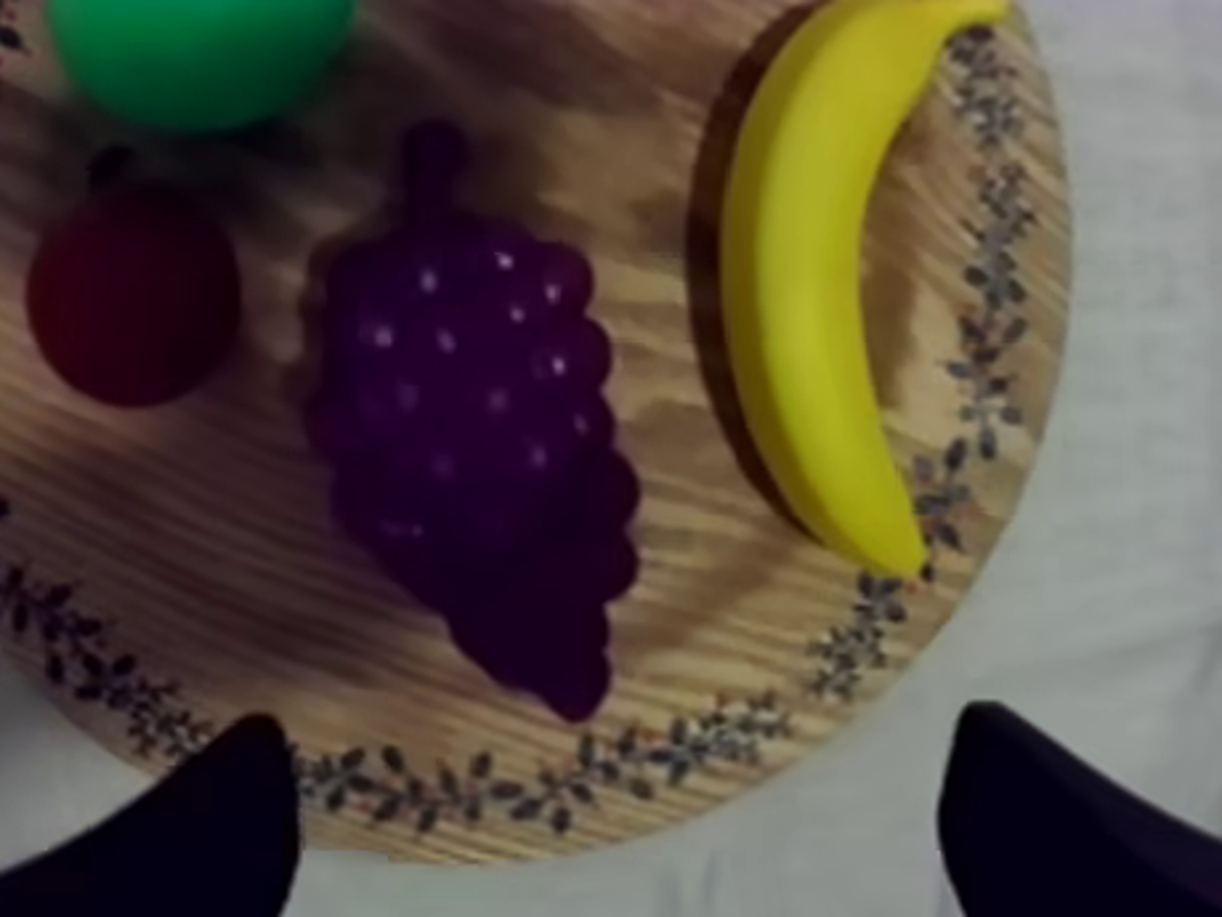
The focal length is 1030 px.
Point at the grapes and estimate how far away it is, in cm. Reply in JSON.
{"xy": [476, 453], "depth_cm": 20.7}
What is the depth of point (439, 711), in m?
0.27
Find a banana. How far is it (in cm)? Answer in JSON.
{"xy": [838, 264], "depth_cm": 22.6}
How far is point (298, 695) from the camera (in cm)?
26.2
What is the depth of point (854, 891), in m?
0.32
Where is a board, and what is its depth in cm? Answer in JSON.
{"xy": [240, 572], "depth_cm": 25.6}
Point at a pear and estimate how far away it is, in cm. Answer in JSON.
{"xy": [200, 51], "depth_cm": 17.6}
